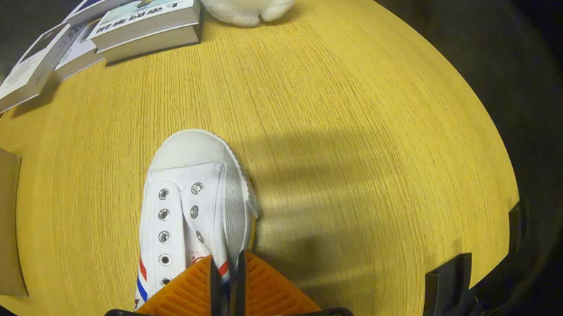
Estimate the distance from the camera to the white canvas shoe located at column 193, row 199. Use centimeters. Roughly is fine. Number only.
14
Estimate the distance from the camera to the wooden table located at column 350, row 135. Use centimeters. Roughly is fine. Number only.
23
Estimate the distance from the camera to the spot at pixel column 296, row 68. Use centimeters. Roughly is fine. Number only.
27
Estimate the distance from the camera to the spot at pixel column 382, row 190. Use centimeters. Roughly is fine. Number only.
21
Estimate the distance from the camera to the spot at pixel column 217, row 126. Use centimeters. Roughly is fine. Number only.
23
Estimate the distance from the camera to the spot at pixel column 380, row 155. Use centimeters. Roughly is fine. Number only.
23
